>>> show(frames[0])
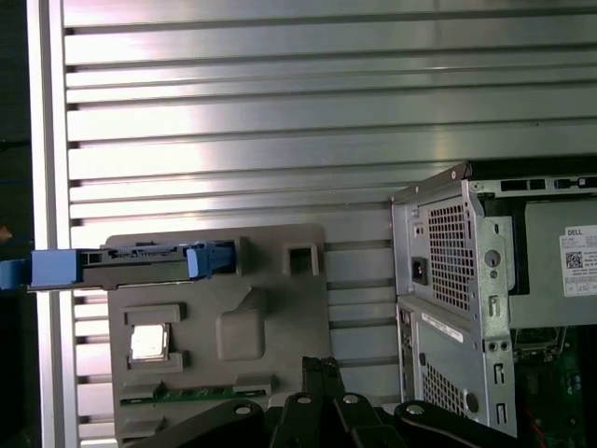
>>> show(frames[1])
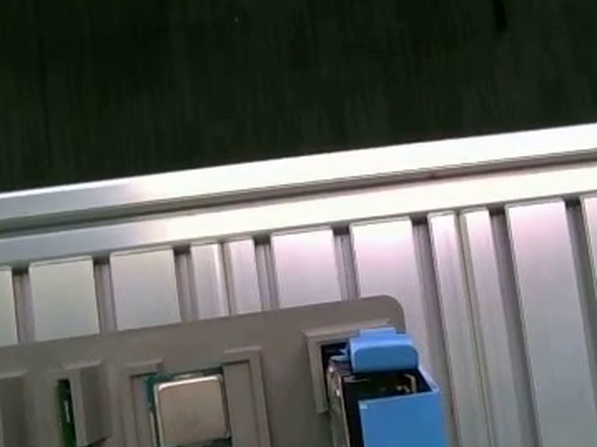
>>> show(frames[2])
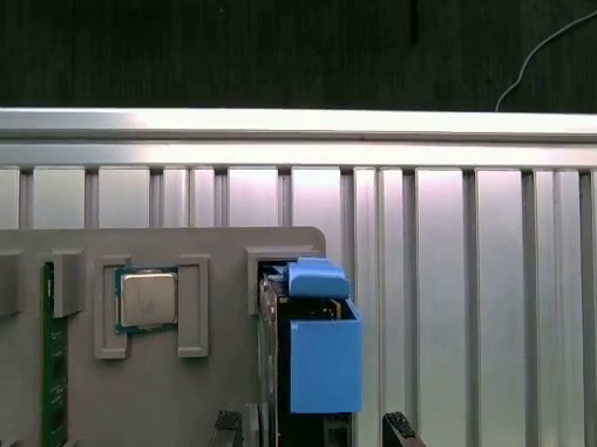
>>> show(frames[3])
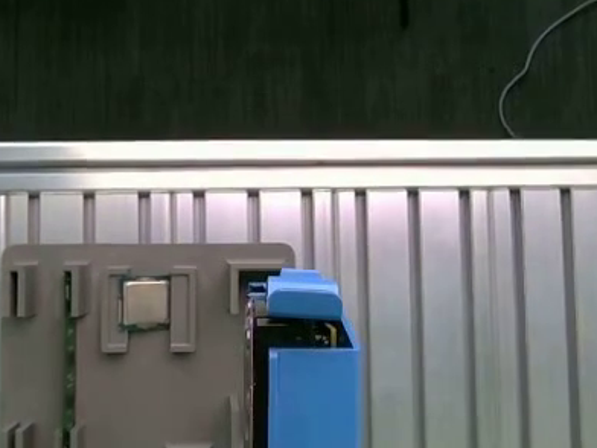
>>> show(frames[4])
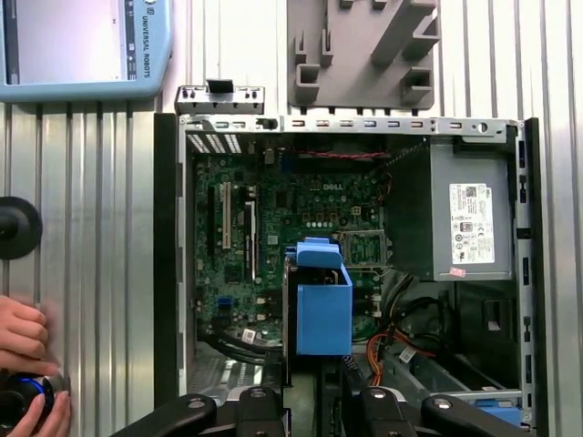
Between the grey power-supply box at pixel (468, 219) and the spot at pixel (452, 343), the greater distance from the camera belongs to the spot at pixel (452, 343).
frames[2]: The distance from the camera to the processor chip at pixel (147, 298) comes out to 0.26 meters.
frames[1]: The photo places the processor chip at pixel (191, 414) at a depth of 0.30 meters.
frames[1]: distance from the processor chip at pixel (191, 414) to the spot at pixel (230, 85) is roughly 0.96 meters
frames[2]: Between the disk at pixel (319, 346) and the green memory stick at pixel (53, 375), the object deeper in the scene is the green memory stick.
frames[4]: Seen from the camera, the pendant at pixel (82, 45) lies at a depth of 0.46 meters.
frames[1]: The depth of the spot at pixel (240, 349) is 0.31 meters.
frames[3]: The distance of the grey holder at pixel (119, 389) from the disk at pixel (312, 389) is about 0.32 meters.
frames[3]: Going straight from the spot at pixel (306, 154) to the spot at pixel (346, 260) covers 0.08 meters.
